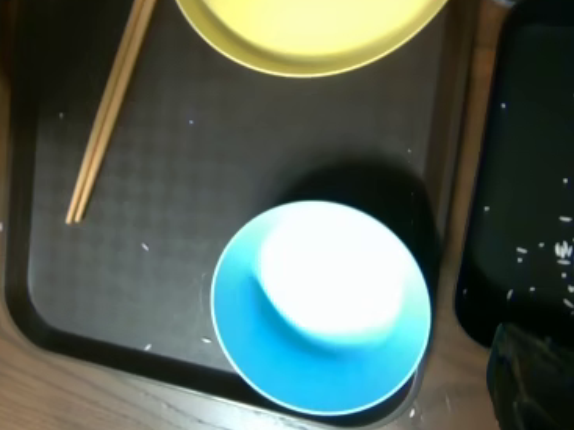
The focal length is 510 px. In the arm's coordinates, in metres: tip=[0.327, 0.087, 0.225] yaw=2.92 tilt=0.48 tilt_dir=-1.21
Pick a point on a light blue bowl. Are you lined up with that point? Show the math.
Light blue bowl: pixel (324, 379)
Where the gripper would land: (334, 226)
Gap right in the image: about -0.003 m
Gap up in the image: about -0.091 m
Image right, in the arm's axes = (cos(yaw), sin(yaw)) = (cos(2.92), sin(2.92)) = (-0.976, 0.220)
Image up, in the arm's axes = (-sin(yaw), cos(yaw)) = (-0.220, -0.976)
Move = gap right * image right + gap up * image up = -0.003 * (-0.976, 0.220) + (-0.091) * (-0.220, -0.976) = (0.023, 0.088) m
New position = tip + move = (0.327, 0.087) + (0.023, 0.088) = (0.350, 0.175) m
Length of the move = sqrt(0.023^2 + 0.088^2) = 0.091 m
Lined up (within 0.02 m)? 0.091 >= 0.02, so no
